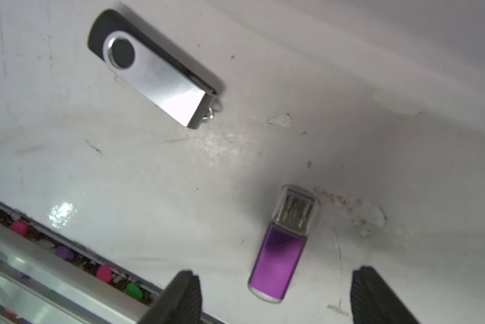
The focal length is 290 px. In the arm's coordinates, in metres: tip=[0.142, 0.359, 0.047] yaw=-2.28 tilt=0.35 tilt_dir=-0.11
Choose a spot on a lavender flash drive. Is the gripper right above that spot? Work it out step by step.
Lavender flash drive: at (288, 229)
Spot straight below the gripper: (288, 238)
Gap right in the image ≈ 0.000 m
Gap up in the image ≈ 0.003 m
Image right, in the arm's axes = (cos(yaw), sin(yaw)) = (cos(-2.28), sin(-2.28)) = (-0.651, -0.759)
Image up, in the arm's axes = (-sin(yaw), cos(yaw)) = (0.759, -0.651)
Move = gap right × image right + gap up × image up = 0.000 × (-0.651, -0.759) + 0.003 × (0.759, -0.651) = (0.002, -0.002) m
Goal = tip + move = (0.142, 0.359) + (0.002, -0.002) = (0.144, 0.357) m
Distance to move = √(0.002² + (-0.002)²) = 0.003 m
Lined up (within 0.02 m)? 0.003 < 0.02, so yes
